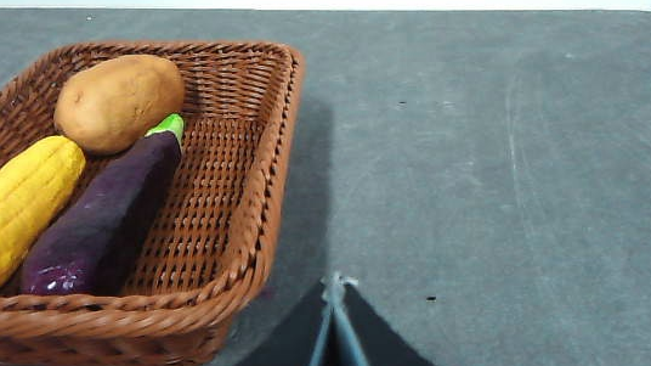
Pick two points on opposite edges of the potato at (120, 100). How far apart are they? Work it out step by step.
Real size: about 9.0 cm
Endpoints: (60, 131), (179, 71)
Size in the image = sqrt((179 - 60)^2 + (131 - 71)^2) = 133 px
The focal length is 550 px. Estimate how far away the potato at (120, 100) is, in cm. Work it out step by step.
Depth = focal length * real size / size in the image = 550 * 9.0 / 133 = 37.2 cm
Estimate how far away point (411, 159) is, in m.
0.411
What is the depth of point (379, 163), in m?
0.407
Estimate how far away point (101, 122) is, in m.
0.355
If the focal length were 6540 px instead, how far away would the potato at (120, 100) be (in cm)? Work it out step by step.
Depth = focal length * real size / size in the image = 6540 * 9.0 / 133 = 442.6 cm
